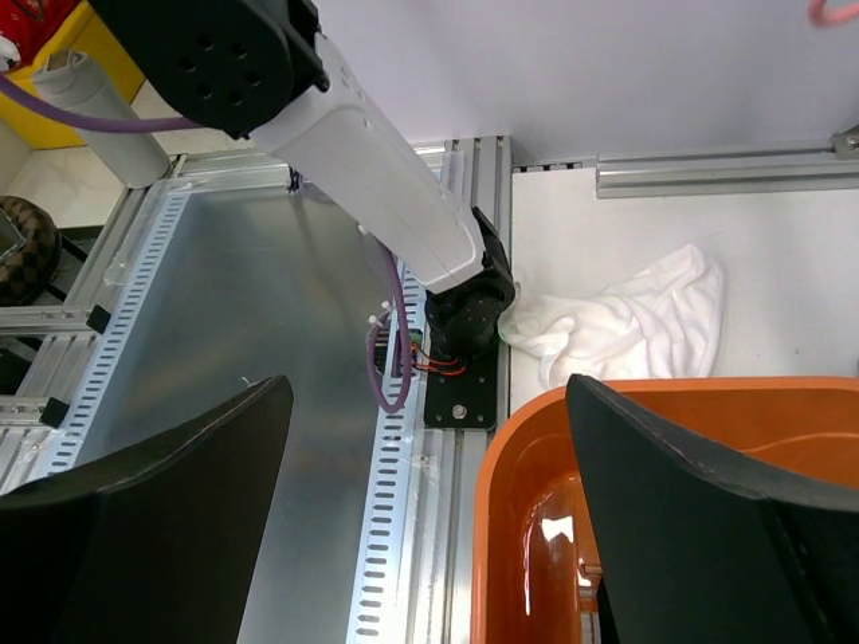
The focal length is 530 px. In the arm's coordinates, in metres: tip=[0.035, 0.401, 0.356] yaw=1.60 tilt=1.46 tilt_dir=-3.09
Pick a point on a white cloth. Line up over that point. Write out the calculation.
White cloth: at (651, 328)
Going straight down, the gripper lands at: (483, 527)
Offset right in the image ~ 0.159 m
Offset up in the image ~ 0.207 m
Image right, in the arm's axes = (cos(yaw), sin(yaw)) = (cos(1.60), sin(1.60)) = (-0.029, 1.000)
Image up, in the arm's axes = (-sin(yaw), cos(yaw)) = (-1.000, -0.029)
Move = offset right * image right + offset up * image up = 0.159 * (-0.029, 1.000) + 0.207 * (-1.000, -0.029) = (-0.212, 0.153) m
Target = tip + move = (0.035, 0.401) + (-0.212, 0.153) = (-0.177, 0.554) m
Distance to move = sqrt((-0.212)**2 + 0.153**2) = 0.261 m
Lined up before moving (within 0.02 m)? 0.261 >= 0.02, so no
